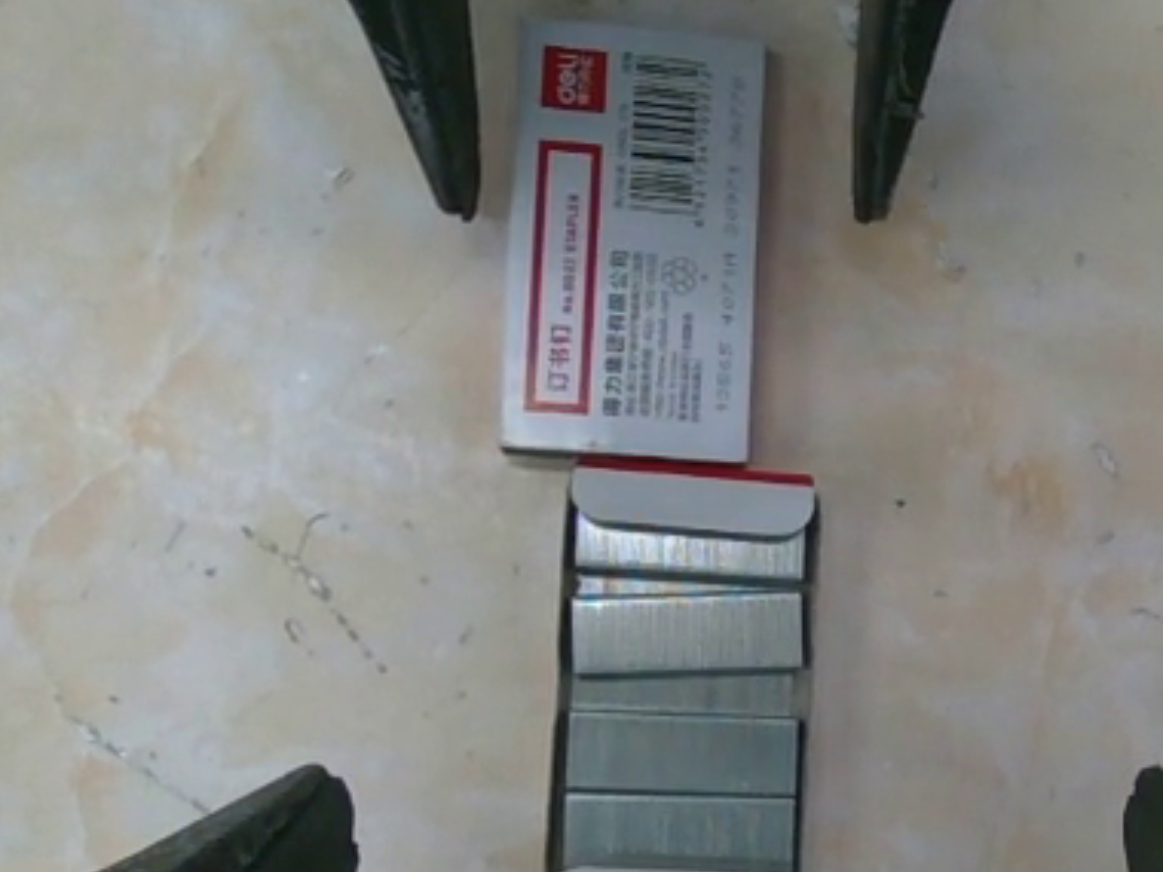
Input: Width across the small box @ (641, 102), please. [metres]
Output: 0.038 m.
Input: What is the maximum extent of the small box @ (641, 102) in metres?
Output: 0.067 m.
